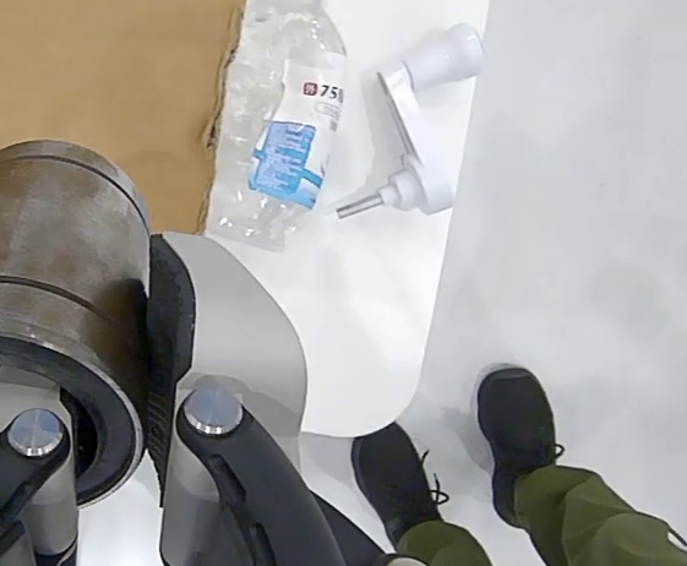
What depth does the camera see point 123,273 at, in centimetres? Around 11.0 centimetres
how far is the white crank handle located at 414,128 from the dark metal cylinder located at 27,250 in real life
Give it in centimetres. Around 31.8 centimetres
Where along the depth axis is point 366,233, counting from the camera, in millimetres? Around 419 millimetres
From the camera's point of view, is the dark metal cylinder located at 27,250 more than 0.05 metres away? Yes
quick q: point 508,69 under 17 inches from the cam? No
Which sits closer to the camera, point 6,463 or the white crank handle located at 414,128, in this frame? Point 6,463
